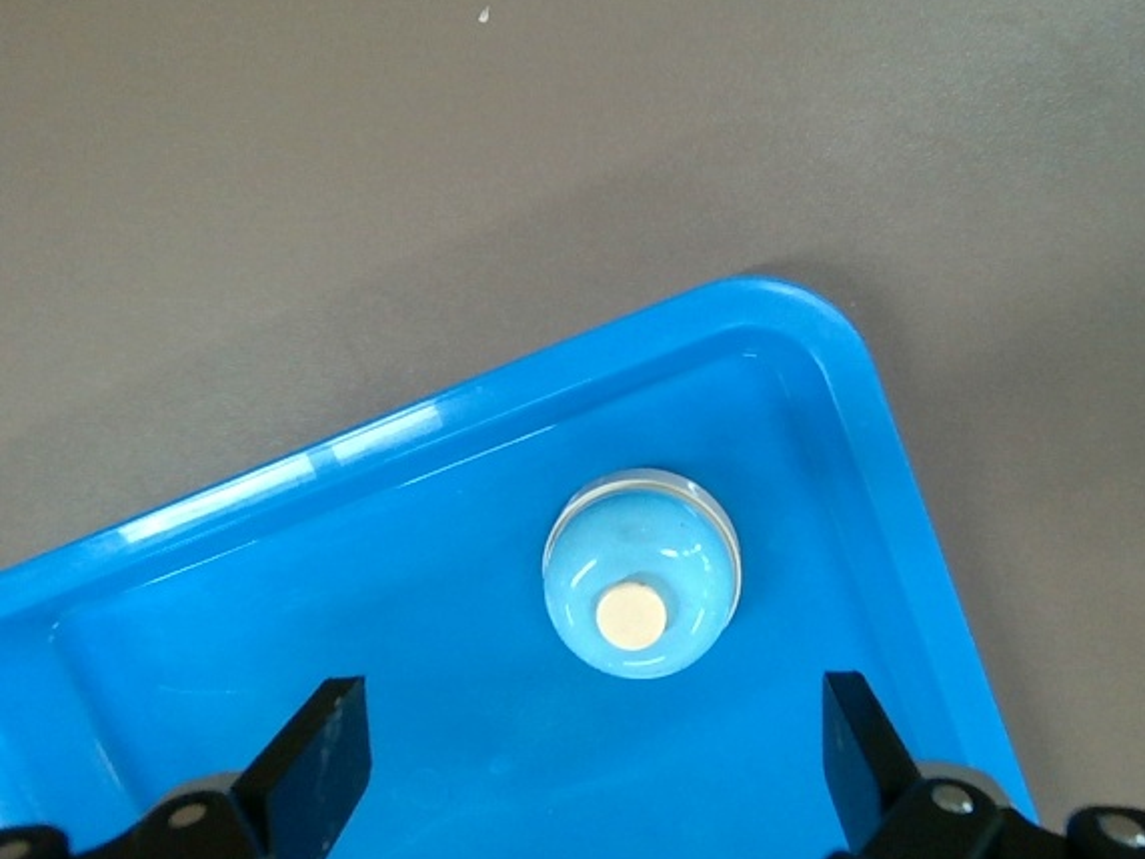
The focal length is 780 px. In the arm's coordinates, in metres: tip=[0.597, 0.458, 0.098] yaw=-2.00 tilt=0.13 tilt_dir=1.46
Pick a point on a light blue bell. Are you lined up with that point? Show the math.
Light blue bell: at (641, 573)
Going straight down, the gripper lands at: (627, 588)
Error right in the picture ≈ 0.003 m
Error up in the picture ≈ 0.003 m
Picture right, in the arm's axes = (cos(yaw), sin(yaw)) = (cos(-2.00), sin(-2.00)) = (-0.416, -0.909)
Picture up, in the arm's axes = (-sin(yaw), cos(yaw)) = (0.909, -0.416)
Move = error right × picture right + error up × picture up = 0.003 × (-0.416, -0.909) + 0.003 × (0.909, -0.416) = (0.001, -0.004) m
Target = tip + move = (0.597, 0.458) + (0.001, -0.004) = (0.598, 0.454) m
Distance to move = √(0.001² + (-0.004)²) = 0.004 m
Lined up (within 0.02 m)? 0.004 < 0.02, so yes
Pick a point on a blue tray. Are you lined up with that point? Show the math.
Blue tray: at (241, 585)
Going straight down, the gripper lands at: (627, 588)
Error right in the picture ≈ -0.144 m
Error up in the picture ≈ -0.020 m
Picture right, in the arm's axes = (cos(yaw), sin(yaw)) = (cos(-2.00), sin(-2.00)) = (-0.416, -0.909)
Picture up, in the arm's axes = (-sin(yaw), cos(yaw)) = (0.909, -0.416)
Move = error right × picture right + error up × picture up = -0.144 × (-0.416, -0.909) + (-0.020) × (0.909, -0.416) = (0.042, 0.139) m
Target = tip + move = (0.597, 0.458) + (0.042, 0.139) = (0.639, 0.597) m
Distance to move = √(0.042² + 0.139²) = 0.145 m
Lined up (within 0.02 m)? 0.145 ≥ 0.02, so no
